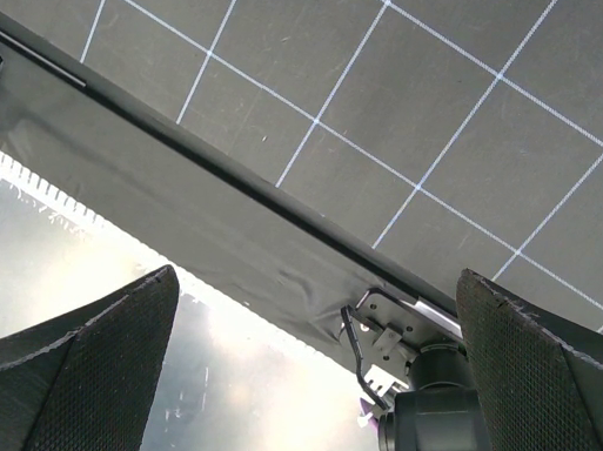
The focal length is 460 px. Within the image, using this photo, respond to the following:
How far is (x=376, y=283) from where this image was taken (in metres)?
0.43

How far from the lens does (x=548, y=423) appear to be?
0.09 meters

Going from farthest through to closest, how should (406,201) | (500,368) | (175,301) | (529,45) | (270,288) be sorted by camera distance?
(270,288) → (406,201) → (529,45) → (175,301) → (500,368)

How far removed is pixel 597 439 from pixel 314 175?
1.158 feet

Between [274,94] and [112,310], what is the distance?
320 millimetres

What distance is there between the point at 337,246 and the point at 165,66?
0.22 meters

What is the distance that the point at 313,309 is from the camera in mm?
453

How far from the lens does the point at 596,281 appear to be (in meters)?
0.38

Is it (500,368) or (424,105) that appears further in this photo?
(424,105)

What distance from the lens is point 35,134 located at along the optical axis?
1.508ft

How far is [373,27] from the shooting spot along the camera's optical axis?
359 mm

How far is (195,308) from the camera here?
485mm

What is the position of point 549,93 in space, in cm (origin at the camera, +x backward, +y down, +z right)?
(-34.4, -10.3, 19.2)

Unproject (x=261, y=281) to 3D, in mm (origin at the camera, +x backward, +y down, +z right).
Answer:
(-456, 55, -39)

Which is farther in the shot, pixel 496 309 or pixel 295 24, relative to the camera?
pixel 295 24

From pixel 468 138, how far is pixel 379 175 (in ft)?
0.26

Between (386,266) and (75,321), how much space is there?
35.5 centimetres

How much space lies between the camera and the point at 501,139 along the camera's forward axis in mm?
364

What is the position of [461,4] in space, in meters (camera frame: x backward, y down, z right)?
(-0.339, -0.168, 0.121)

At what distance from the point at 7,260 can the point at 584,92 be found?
588 millimetres

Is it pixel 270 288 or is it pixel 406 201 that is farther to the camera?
pixel 270 288

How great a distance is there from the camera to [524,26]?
33.4cm

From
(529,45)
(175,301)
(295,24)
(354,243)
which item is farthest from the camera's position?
(354,243)
